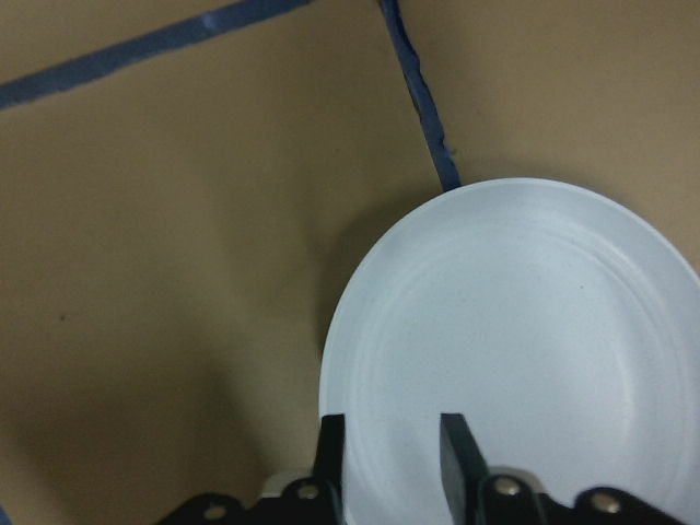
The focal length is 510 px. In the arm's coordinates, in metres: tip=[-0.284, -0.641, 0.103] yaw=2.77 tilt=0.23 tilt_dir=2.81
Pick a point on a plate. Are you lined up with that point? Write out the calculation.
Plate: at (525, 350)
Going straight down, the gripper lands at: (339, 369)
Offset right in the picture ≈ 0.104 m
Offset up in the picture ≈ 0.000 m
Picture right, in the arm's axes = (cos(yaw), sin(yaw)) = (cos(2.77), sin(2.77)) = (-0.932, 0.363)
Picture up, in the arm's axes = (-sin(yaw), cos(yaw)) = (-0.363, -0.932)
Move = offset right × picture right + offset up × picture up = 0.104 × (-0.932, 0.363) + 0.000 × (-0.363, -0.932) = (-0.097, 0.038) m
Goal = tip + move = (-0.284, -0.641) + (-0.097, 0.038) = (-0.381, -0.603) m
Distance to move = √((-0.097)² + 0.038²) = 0.104 m
Lined up (within 0.02 m)? 0.104 ≥ 0.02, so no
